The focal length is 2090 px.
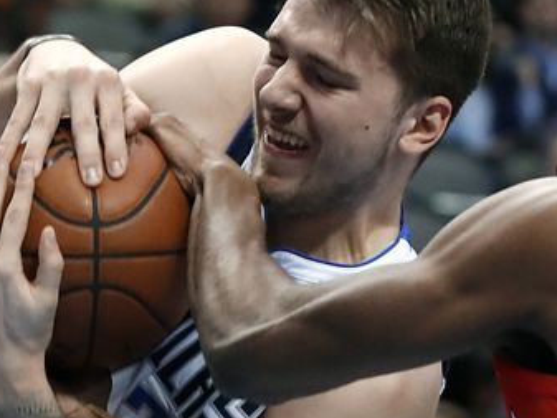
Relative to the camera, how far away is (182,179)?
3.70 m

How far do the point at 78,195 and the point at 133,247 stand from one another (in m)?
0.13

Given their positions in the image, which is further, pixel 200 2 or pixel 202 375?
pixel 200 2

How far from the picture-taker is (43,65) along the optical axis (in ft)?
12.5

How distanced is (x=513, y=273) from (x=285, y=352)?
0.40 m

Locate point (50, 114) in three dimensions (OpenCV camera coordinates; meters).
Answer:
(-0.40, -0.17, 3.67)

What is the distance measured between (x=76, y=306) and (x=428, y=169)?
709 cm

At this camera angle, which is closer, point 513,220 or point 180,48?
point 513,220

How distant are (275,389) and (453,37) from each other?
79cm

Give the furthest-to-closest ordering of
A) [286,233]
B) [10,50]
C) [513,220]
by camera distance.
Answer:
[10,50]
[286,233]
[513,220]

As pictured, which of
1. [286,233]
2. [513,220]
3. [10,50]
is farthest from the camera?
[10,50]

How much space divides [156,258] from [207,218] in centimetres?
11

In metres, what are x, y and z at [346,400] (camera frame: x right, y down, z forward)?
(0.12, 0.35, 3.78)

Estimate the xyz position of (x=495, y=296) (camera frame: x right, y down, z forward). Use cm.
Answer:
(34, 14, 332)

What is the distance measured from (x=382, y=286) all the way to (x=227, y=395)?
40 centimetres

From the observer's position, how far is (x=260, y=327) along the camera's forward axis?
342 cm

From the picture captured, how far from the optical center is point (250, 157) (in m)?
3.96

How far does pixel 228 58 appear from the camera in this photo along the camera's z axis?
13.5 ft

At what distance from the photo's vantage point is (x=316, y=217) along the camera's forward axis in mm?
3894

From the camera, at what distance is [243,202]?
365cm

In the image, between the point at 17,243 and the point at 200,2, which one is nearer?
the point at 17,243

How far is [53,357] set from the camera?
3706 millimetres

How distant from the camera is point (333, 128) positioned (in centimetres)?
373
